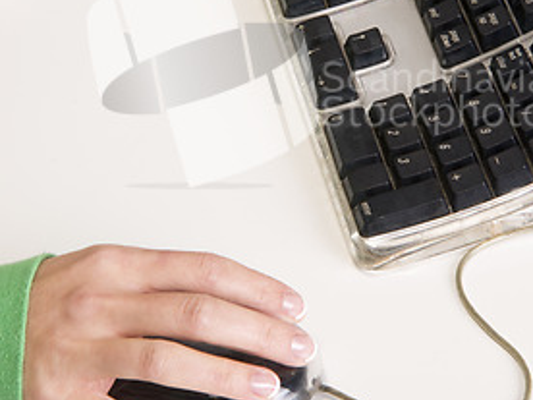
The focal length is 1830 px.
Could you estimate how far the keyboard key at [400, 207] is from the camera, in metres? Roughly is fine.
0.93 metres from the camera.
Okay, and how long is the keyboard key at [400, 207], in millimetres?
close to 46 millimetres
